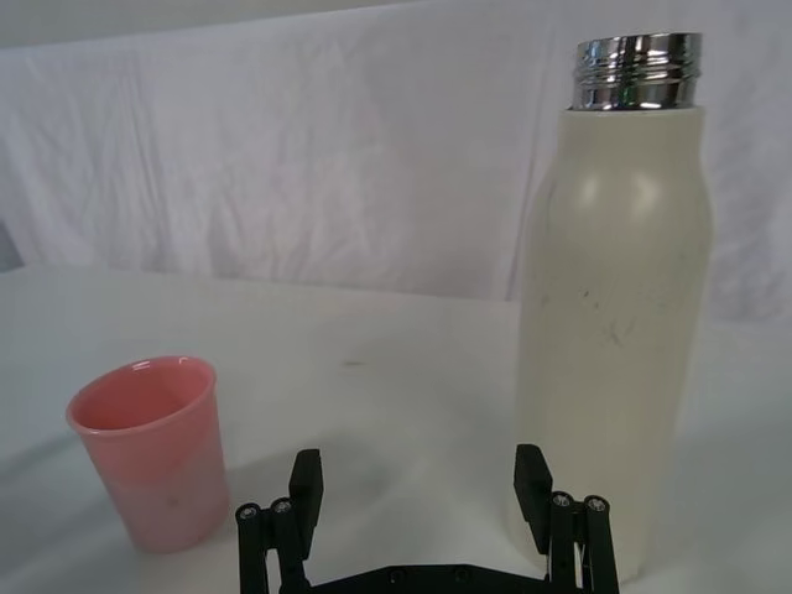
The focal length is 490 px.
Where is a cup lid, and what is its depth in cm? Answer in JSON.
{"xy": [154, 448], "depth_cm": 22.0}
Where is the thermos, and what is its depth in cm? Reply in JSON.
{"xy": [616, 308], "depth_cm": 16.8}
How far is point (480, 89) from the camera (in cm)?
51.0
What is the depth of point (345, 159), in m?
0.590
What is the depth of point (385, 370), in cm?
40.8
